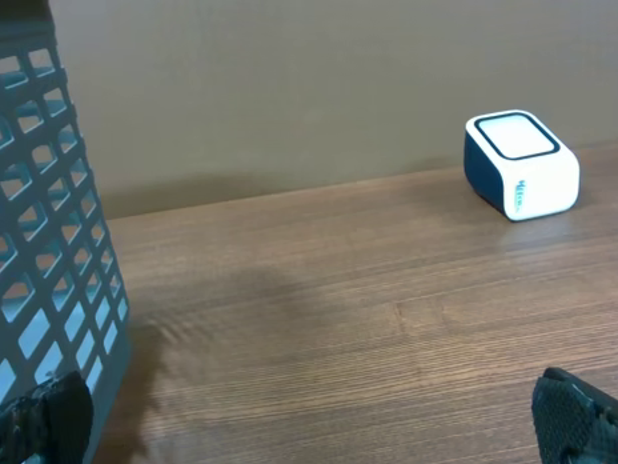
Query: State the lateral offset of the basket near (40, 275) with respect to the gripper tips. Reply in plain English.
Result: Measured left/right from the fingertips, the basket sits 5.7 inches left.
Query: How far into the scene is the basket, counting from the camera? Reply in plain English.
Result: The camera's distance to the basket comes out to 8.9 inches.
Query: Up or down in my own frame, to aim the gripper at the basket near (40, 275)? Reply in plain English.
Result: To aim directly at the basket near (40, 275), the end effector must shift, in its own frame, down.
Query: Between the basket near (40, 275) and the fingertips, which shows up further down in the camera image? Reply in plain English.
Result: In the camera image, the fingertips appear further down.
